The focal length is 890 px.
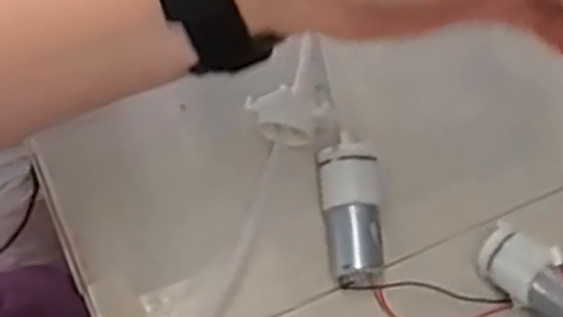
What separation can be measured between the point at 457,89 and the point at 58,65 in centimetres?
19.4

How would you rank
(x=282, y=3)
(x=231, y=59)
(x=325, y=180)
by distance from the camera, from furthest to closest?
(x=325, y=180), (x=231, y=59), (x=282, y=3)

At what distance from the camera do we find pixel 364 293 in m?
0.401

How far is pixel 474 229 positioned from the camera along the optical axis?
41.2 cm

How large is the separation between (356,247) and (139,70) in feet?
0.411

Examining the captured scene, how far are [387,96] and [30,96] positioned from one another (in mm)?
173

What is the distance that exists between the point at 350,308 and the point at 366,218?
43 mm

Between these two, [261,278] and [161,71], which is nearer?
[161,71]

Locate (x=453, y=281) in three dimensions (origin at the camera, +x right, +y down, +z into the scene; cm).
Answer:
(7.8, 5.6, 40.3)

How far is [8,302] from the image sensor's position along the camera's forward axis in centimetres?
50.9

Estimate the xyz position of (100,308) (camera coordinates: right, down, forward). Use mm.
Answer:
(-83, 69, 404)

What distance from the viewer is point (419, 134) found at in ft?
1.393

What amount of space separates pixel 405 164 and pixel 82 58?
168mm

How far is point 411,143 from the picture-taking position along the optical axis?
1.391 ft

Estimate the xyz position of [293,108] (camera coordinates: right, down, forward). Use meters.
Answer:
(0.006, -0.023, 0.413)

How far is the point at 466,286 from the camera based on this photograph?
401 mm

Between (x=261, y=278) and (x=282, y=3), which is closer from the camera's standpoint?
(x=282, y=3)

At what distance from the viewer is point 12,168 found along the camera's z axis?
87.7 cm

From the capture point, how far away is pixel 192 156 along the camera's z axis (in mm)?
434

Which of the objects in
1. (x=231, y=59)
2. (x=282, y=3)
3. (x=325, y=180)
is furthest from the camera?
(x=325, y=180)

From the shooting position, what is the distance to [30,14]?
31.8 cm

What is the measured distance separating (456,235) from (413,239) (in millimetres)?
20

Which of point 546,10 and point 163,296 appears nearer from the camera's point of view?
point 546,10
